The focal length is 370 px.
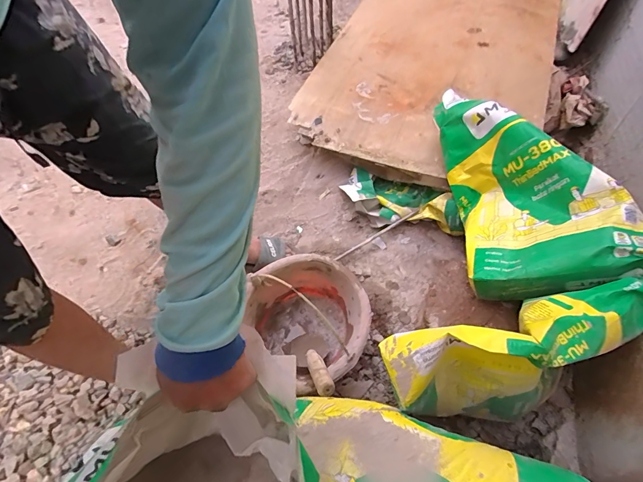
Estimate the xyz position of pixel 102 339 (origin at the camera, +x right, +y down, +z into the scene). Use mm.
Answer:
(-387, 175, 690)

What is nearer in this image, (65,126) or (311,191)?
(65,126)

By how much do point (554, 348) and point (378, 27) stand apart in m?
1.481

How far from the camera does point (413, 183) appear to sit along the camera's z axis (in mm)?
1157

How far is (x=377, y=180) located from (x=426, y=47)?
0.639 m

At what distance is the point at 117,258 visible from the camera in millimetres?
1029

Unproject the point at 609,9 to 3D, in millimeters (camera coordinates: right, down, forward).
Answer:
(1114, -894, 1367)

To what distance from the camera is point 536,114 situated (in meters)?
1.301

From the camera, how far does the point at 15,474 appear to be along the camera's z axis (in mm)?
746

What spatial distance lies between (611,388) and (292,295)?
2.379 ft

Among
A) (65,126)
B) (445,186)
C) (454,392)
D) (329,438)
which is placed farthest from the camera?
(445,186)

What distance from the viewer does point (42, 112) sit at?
46.6 centimetres

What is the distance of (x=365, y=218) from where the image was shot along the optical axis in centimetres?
116.0

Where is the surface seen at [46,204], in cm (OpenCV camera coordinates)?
(-75.1, -10.1, 107.5)

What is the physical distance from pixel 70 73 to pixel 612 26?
1.701 metres

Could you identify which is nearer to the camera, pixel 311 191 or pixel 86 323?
pixel 86 323

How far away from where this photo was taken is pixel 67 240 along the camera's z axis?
1.036m

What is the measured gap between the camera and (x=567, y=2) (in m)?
1.692

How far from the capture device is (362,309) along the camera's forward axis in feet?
2.649

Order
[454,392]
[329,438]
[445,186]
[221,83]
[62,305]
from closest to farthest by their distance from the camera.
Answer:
[221,83] < [329,438] < [62,305] < [454,392] < [445,186]

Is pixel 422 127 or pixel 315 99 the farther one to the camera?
pixel 315 99

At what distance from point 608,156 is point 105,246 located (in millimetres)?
1512

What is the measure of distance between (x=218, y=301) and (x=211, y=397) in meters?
0.108
